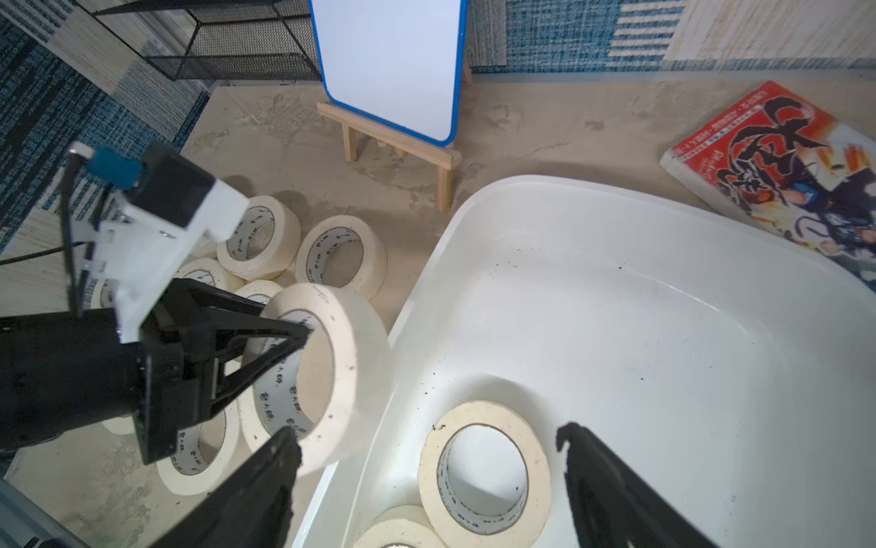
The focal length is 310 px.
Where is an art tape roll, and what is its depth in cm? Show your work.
Location: (512, 529)
Endpoints: (418, 474), (549, 474)
Size in the image = 549 - 418 = 131 px
Physical size: about 11.8 cm
Depth = focal length * physical size / size in the image = 310 * 11.8 / 131 = 27.9 cm
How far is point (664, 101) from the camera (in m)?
0.397
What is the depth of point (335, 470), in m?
0.271
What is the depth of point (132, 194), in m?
0.147
